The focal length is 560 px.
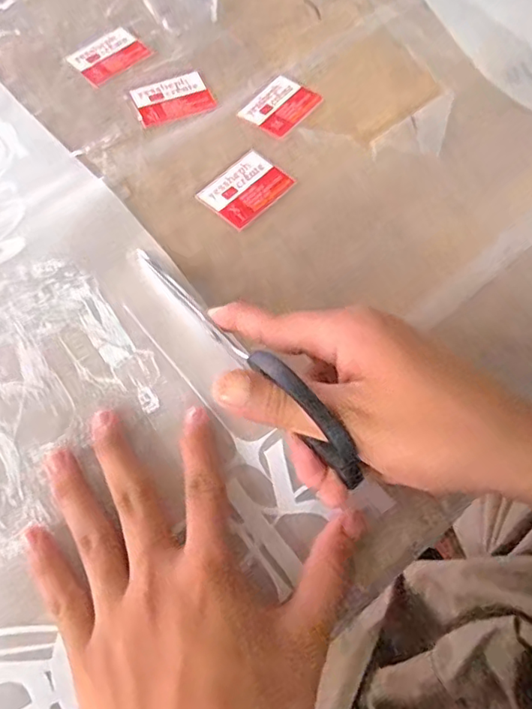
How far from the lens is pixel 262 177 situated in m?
0.36

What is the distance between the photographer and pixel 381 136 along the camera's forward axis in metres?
0.37

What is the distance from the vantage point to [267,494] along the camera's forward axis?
0.27m

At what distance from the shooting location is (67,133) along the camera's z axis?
1.219 ft

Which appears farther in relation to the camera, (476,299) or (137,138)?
(137,138)

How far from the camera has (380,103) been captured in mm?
387

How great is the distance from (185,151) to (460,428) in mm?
258

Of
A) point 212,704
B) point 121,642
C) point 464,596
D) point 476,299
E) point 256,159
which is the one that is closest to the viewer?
point 212,704

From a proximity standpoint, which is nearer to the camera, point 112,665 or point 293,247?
point 112,665

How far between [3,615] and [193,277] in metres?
0.19

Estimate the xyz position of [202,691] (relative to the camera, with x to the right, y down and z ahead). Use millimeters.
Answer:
(-23, 123, 203)

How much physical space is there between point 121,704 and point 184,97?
1.184 feet

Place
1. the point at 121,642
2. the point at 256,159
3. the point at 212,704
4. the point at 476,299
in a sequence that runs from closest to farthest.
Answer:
the point at 212,704 < the point at 121,642 < the point at 476,299 < the point at 256,159

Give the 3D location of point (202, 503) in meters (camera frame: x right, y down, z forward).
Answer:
(-0.029, 0.067, 0.253)

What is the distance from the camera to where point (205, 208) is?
346mm

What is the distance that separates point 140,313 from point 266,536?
139 mm

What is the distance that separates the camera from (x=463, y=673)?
0.40 metres

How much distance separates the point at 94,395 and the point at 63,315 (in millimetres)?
52

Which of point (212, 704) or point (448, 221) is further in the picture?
point (448, 221)

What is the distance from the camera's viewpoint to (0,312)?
309mm

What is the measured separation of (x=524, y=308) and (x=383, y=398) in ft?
0.50

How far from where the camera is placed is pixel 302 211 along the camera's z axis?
1.139 ft

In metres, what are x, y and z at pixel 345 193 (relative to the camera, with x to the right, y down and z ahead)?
(0.050, -0.102, 0.352)
